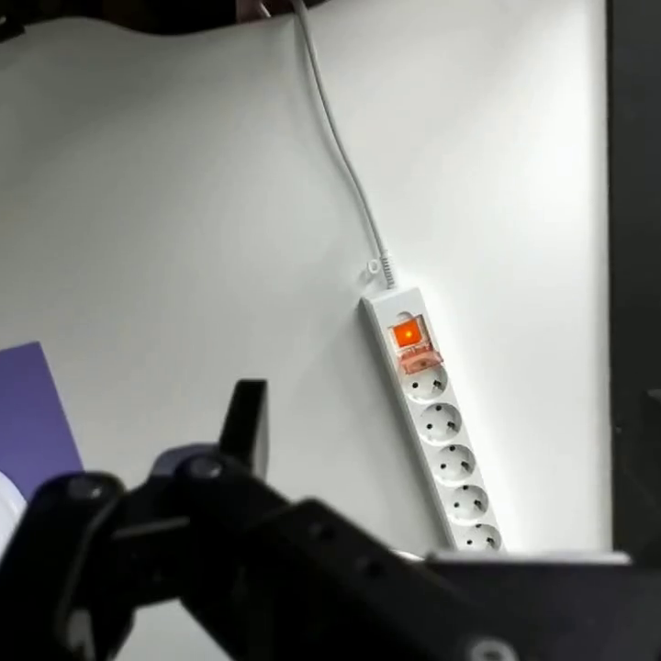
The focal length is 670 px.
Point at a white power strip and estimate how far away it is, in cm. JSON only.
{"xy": [397, 313], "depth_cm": 57.1}
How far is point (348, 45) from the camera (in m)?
0.55
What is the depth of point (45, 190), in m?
0.55
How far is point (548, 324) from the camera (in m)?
0.63
